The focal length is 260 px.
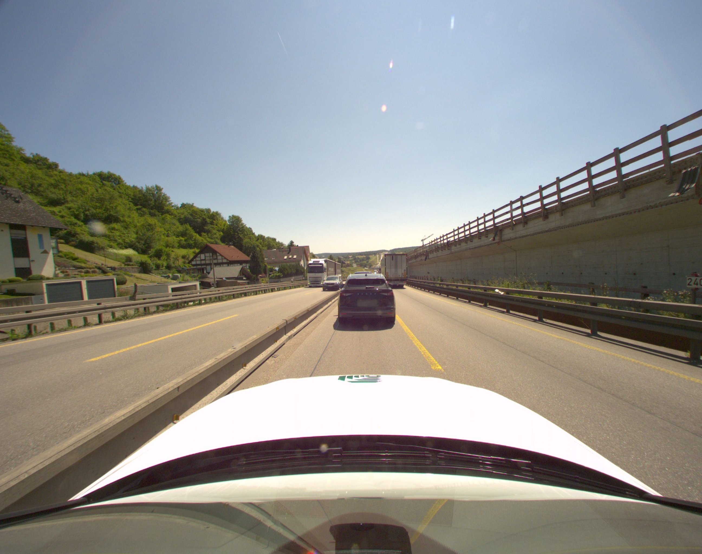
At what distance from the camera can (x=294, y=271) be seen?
210 ft

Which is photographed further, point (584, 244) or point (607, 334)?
point (584, 244)

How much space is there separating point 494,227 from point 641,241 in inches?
326

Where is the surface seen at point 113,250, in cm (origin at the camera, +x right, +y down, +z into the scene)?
(-4629, -468, 5004)

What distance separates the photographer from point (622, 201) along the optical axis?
900 cm

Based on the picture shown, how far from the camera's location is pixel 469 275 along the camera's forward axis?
25161mm

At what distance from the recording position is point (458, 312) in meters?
10.6

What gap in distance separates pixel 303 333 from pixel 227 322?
3.76 metres

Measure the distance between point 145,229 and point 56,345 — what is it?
236 ft

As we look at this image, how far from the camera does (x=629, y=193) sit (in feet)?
28.7

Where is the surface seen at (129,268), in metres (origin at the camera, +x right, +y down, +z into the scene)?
(-37.45, -1.13, 43.36)

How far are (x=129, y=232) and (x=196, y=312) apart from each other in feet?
211

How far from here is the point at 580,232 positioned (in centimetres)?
1133

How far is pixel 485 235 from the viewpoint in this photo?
1879 cm

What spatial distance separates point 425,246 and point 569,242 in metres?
24.9

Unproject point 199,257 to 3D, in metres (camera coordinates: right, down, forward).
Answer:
(-35.07, -4.02, 59.01)

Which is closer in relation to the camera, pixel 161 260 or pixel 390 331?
pixel 390 331

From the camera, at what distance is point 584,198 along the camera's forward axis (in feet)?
34.6

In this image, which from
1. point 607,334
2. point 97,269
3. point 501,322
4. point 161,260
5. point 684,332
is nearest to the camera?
point 684,332

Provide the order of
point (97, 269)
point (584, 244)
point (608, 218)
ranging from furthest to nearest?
point (97, 269) → point (584, 244) → point (608, 218)

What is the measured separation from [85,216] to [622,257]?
80.8 metres

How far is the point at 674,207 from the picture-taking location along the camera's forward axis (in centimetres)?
769

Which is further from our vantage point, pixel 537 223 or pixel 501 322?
pixel 537 223
